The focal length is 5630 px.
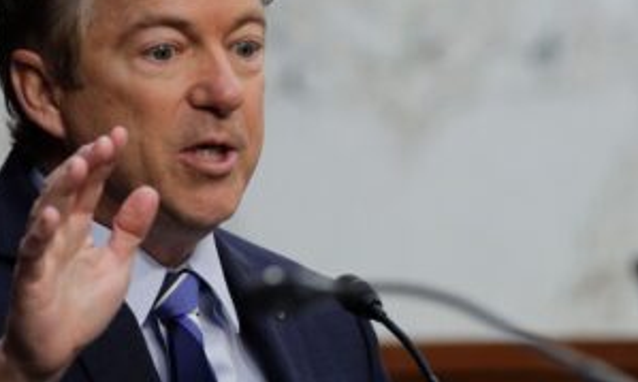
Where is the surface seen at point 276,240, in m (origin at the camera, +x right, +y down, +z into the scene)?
(-0.10, 0.12, 13.23)

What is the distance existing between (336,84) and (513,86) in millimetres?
427

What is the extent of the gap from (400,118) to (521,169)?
0.31 m

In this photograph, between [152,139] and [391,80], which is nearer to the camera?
[152,139]

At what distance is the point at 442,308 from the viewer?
13.1 meters

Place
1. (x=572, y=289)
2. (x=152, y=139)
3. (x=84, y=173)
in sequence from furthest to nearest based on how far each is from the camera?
(x=572, y=289)
(x=152, y=139)
(x=84, y=173)

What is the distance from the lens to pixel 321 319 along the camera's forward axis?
6180 mm

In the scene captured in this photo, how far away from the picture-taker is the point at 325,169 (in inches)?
521

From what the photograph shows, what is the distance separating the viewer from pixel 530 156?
13290mm

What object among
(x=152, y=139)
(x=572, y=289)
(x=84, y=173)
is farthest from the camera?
(x=572, y=289)

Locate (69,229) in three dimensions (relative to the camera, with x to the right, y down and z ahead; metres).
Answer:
(-0.21, 0.03, 4.71)

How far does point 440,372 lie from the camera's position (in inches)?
381

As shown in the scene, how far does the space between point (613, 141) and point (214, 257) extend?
744cm

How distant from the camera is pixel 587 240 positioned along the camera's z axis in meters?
13.3

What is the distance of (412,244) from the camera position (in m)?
13.3

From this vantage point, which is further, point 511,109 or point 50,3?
point 511,109

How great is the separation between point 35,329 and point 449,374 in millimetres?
5035

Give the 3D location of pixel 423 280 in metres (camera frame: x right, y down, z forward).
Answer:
(0.24, 0.21, 13.20)

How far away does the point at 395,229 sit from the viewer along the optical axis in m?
13.3

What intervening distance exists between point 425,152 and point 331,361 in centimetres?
723

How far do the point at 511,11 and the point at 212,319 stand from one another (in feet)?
24.7

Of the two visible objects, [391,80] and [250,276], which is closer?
[250,276]

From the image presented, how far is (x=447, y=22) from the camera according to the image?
13.3 m
